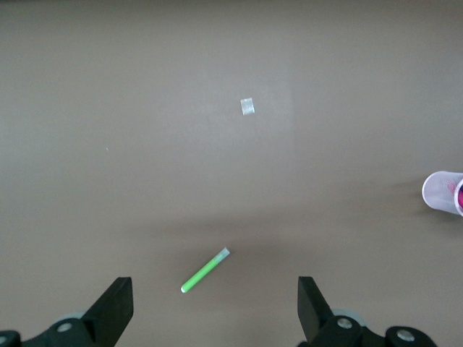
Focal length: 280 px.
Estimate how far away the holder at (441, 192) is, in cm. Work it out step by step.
Real size ≈ 8.0 cm
Edge pixels: (442, 171), (442, 210)
Size in the image = 210 - 171 = 39 px
Depth = focal length × real size / size in the image = 280 × 8.0 / 39 = 57.4 cm
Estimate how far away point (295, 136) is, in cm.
58.0
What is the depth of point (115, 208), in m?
0.592
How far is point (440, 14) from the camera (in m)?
0.559
